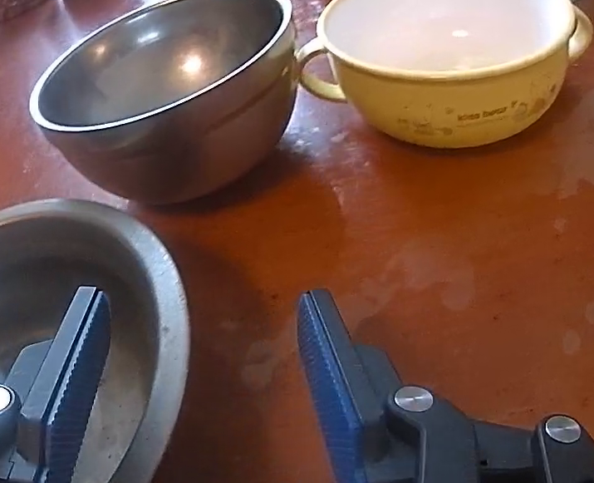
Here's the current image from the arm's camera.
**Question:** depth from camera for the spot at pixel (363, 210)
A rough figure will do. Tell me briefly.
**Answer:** The distance from the camera to the spot at pixel (363, 210) is 19 cm.

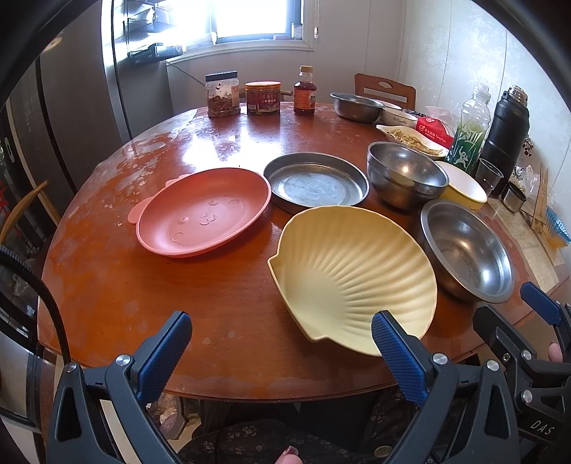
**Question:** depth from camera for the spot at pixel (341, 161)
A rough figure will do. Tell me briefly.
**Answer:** The distance from the camera to the spot at pixel (341, 161) is 30 cm.

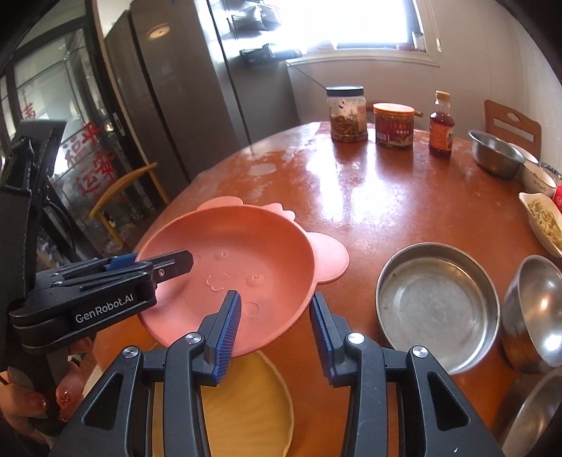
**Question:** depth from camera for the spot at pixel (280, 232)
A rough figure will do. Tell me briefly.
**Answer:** The distance from the camera to the spot at pixel (280, 232) is 17 cm.

